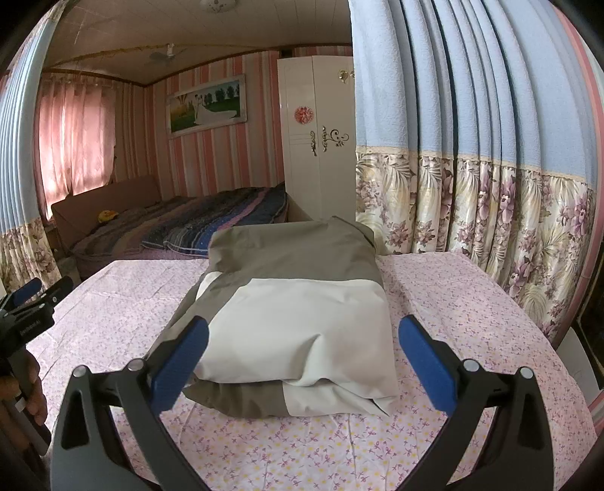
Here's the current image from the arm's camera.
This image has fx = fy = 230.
How far apart are point [390, 188] and point [450, 409] in real space, point to point? Around 0.476 meters.
Find which of point [336, 430] and point [315, 162] lies farther from the camera. Farther: point [315, 162]
Point [360, 301] further away than point [450, 409]? yes
Which sits in front relative to the camera, point [281, 233] or point [436, 359]? Point [436, 359] is nearer the lens.
If I'm looking through this camera, how far away is point [390, 188]? It's about 0.467 meters away.
Between point [281, 233] and point [336, 430], how far is it? Around 0.327 meters, point to point.
